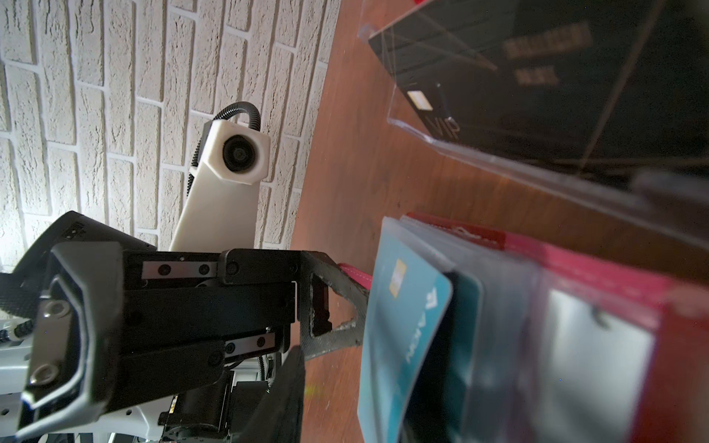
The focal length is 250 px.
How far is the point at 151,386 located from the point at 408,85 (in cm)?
16.8

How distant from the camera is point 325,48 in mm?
529

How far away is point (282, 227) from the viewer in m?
0.635

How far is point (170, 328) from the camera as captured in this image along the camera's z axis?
0.133 meters

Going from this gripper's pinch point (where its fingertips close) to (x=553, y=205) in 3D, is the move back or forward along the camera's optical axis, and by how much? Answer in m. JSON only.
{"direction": "back", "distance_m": 0.024}

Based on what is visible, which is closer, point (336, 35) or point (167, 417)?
point (167, 417)

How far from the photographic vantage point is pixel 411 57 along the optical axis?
0.251ft

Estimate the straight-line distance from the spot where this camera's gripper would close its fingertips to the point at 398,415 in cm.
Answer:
3.1

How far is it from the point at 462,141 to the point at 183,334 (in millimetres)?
163

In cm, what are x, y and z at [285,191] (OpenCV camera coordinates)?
(-13.2, -5.5, 60.5)

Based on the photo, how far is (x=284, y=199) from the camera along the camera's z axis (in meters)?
0.611

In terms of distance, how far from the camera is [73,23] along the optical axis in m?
0.421

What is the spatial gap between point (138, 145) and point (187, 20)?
0.242 meters

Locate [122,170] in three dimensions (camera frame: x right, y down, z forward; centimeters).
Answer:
(-44.1, -8.6, 50.9)

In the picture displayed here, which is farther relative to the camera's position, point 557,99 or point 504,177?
point 504,177

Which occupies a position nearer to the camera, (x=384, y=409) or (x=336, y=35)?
(x=384, y=409)

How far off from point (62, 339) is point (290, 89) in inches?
20.96

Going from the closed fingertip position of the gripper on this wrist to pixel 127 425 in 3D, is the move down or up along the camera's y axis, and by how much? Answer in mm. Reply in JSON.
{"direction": "down", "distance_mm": 189}

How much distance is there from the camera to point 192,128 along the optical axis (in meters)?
0.514

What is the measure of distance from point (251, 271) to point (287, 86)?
47.9 centimetres

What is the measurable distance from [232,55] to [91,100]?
0.268 metres

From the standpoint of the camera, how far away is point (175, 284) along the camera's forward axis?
142 millimetres

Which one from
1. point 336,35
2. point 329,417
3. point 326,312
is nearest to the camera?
point 326,312

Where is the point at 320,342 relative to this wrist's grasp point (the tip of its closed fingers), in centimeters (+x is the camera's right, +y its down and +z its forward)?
(-1.0, 2.0, 5.5)

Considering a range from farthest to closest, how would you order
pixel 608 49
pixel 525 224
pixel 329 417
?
pixel 329 417, pixel 525 224, pixel 608 49

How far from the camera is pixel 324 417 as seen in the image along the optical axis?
207 millimetres

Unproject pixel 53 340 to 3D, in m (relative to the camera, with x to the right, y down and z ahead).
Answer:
(-0.109, 0.045, 0.095)
